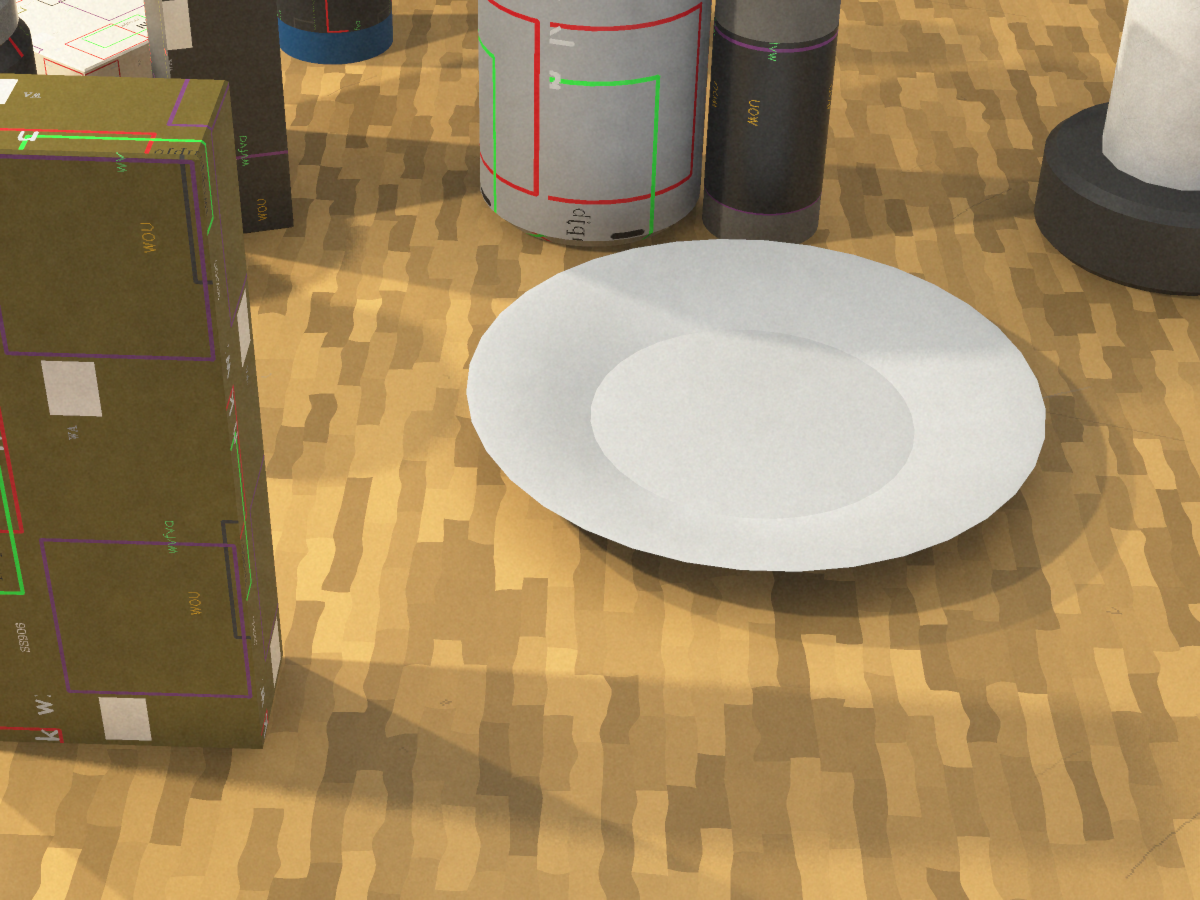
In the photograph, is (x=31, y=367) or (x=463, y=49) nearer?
(x=31, y=367)

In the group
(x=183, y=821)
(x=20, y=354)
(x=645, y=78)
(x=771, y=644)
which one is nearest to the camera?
(x=20, y=354)

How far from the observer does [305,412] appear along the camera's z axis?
0.673m

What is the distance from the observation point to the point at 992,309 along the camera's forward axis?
28.96 inches

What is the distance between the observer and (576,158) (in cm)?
73.6

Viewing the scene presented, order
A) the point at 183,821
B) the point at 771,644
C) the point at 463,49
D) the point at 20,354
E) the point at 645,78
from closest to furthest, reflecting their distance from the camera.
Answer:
the point at 20,354, the point at 183,821, the point at 771,644, the point at 645,78, the point at 463,49

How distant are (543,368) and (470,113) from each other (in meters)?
0.211

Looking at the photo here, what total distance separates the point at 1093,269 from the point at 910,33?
0.218 metres

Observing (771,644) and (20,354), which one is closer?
(20,354)

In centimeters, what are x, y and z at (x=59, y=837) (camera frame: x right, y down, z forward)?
(-14.0, 10.0, 51.9)

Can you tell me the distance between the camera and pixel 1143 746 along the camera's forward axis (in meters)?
0.555

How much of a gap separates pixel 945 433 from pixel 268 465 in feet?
0.727

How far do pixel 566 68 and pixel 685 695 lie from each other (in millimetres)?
256

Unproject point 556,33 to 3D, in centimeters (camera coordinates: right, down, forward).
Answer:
(-1.5, -14.7, 70.8)

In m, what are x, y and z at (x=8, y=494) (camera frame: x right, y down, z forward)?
(-0.146, 0.011, 0.494)

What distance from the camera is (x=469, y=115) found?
84.9 cm

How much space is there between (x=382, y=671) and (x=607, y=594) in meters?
0.074

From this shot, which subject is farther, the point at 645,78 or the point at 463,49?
the point at 463,49

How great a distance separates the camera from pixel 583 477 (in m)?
0.630

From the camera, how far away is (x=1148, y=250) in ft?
2.410

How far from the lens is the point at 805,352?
703mm

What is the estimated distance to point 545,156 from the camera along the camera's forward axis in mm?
739

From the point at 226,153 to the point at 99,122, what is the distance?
0.032m
